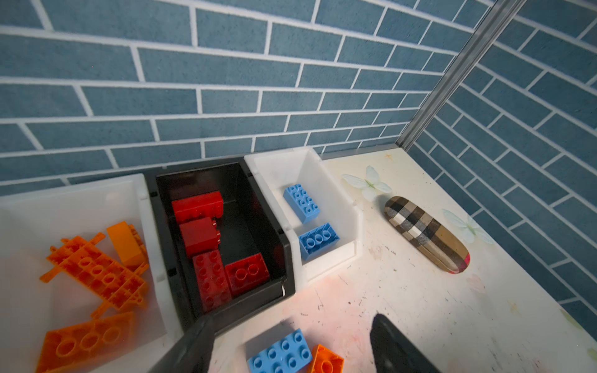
### To line up with the orange brick near <324, 360>, should the gripper sidestep left or right?
Right.

### Would the gripper's fingertips need to travel more than 52 cm in a straight line to reach the black container near <249, 227>? Answer yes or no.
No.

### The black container near <249, 227> stays where it is. Does the orange brick near <324, 360> need to move up or down in the image to get there?
Up.

### With the gripper held still, would the back white container near <280, 168> need to move right to line up with it? Answer yes or no.
Yes.

### In comparison to the back white container near <280, 168>, how is the orange brick near <324, 360> placed relative to the camera: closer or farther?
Closer.

### In this photo, which way must the back white container near <280, 168> travel vertically to reach the black container near <249, 227>: up or down?
Down.

